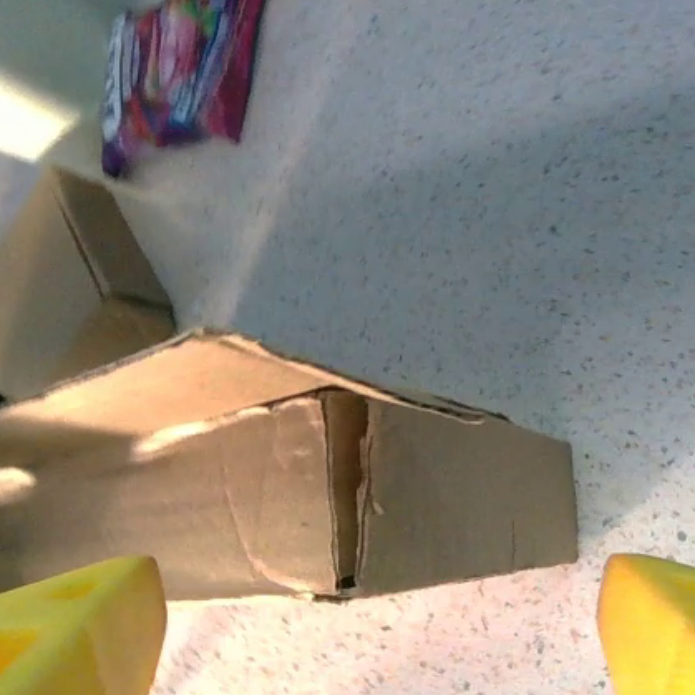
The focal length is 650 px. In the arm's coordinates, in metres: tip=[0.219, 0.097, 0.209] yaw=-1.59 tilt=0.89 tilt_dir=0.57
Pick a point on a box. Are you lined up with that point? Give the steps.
Box: at (223, 456)
Going straight down, the gripper lands at: (668, 537)
Gap right in the image ≈ -0.078 m
Gap up in the image ≈ 0.026 m
Image right, in the arm's axes = (cos(yaw), sin(yaw)) = (cos(-1.59), sin(-1.59)) = (-0.019, -1.000)
Image up, in the arm's axes = (-sin(yaw), cos(yaw)) = (1.000, -0.019)
Move = gap right × image right + gap up × image up = -0.078 × (-0.019, -1.000) + 0.026 × (1.000, -0.019) = (0.027, 0.078) m
Goal = tip + move = (0.219, 0.097) + (0.027, 0.078) = (0.246, 0.175) m
Length of the move = √(0.027² + 0.078²) = 0.083 m
Lined up (within 0.02 m)? 0.083 ≥ 0.02, so no
